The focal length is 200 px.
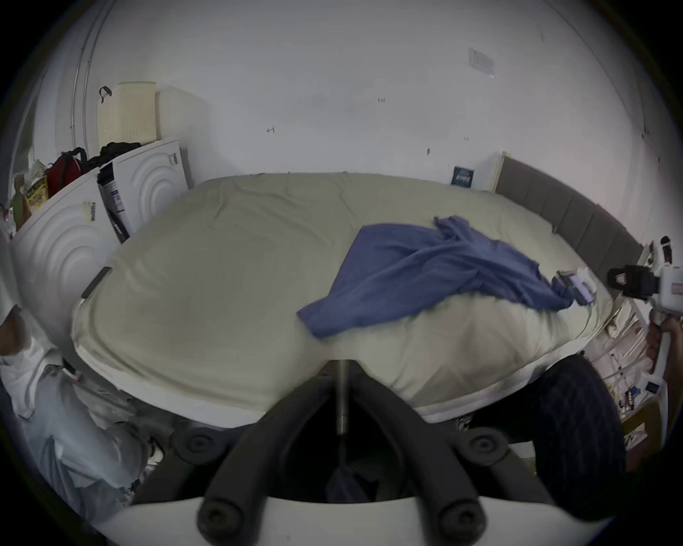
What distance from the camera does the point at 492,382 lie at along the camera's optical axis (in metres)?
0.209

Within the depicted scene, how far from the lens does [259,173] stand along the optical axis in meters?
1.084

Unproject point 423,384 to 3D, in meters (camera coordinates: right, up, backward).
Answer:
(0.105, -0.142, -0.221)

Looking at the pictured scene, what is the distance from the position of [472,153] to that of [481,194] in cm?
35.2

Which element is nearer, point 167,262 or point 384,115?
point 167,262

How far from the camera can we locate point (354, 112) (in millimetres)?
897

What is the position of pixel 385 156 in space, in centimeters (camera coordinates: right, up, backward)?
(26.5, 70.4, -107.0)

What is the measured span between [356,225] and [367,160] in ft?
2.596

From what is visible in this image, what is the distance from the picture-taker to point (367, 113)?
0.900 meters

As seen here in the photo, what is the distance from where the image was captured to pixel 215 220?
530mm

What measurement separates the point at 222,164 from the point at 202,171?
0.564ft

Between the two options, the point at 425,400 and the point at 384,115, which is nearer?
the point at 425,400

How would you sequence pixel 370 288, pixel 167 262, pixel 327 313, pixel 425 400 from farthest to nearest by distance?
pixel 167 262 → pixel 370 288 → pixel 327 313 → pixel 425 400

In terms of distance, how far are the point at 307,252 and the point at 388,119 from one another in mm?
1040

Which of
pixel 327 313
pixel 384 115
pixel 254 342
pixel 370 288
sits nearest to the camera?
pixel 254 342

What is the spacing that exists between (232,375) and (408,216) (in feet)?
1.968

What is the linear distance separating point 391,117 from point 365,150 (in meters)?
0.260

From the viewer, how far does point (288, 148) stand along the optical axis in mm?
1013

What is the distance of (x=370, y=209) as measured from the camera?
0.611 m

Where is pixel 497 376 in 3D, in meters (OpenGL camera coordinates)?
(0.230, -0.152, -0.215)

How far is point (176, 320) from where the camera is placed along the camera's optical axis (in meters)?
0.267

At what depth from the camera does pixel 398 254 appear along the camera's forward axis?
0.409 metres

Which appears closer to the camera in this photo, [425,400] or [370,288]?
[425,400]
